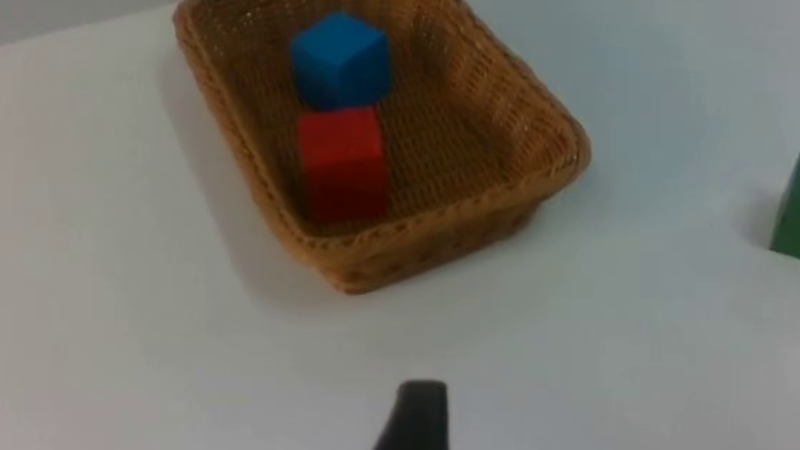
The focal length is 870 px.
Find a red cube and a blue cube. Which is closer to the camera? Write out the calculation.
Red cube: pixel (340, 144), depth ≈ 52.6 cm
Blue cube: pixel (340, 56), depth ≈ 59.0 cm
Depths: 52.6 < 59.0
Closer: red cube
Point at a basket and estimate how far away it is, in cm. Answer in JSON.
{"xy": [483, 144], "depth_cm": 59.8}
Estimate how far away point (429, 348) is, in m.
0.495
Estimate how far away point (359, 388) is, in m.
0.478
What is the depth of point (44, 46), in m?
0.711
